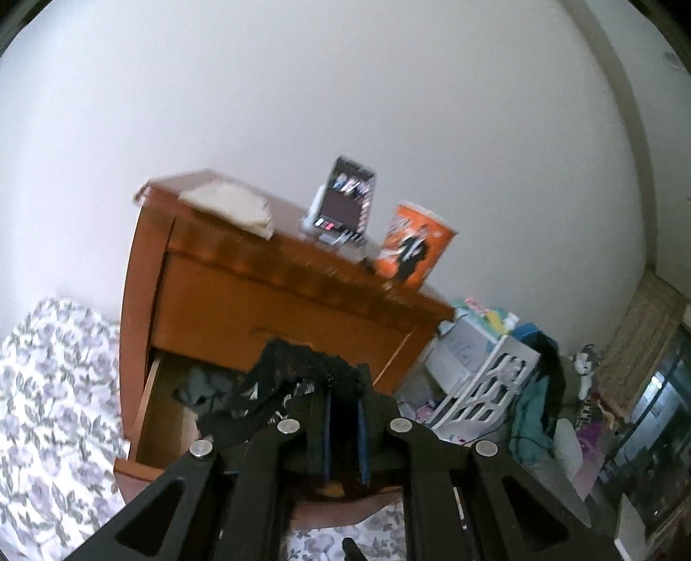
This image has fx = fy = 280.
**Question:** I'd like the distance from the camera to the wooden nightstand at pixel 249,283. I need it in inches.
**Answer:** I'd estimate 13.2in.

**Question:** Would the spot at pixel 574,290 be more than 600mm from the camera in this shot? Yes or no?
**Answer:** Yes

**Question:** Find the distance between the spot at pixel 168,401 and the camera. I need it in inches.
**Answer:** Depth: 13.8in.

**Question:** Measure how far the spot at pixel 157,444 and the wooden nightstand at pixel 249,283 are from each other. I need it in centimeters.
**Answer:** I get 27.1cm.

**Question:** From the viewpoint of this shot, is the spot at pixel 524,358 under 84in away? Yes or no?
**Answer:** Yes

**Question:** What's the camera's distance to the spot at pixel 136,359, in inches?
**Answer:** Close to 12.3in.

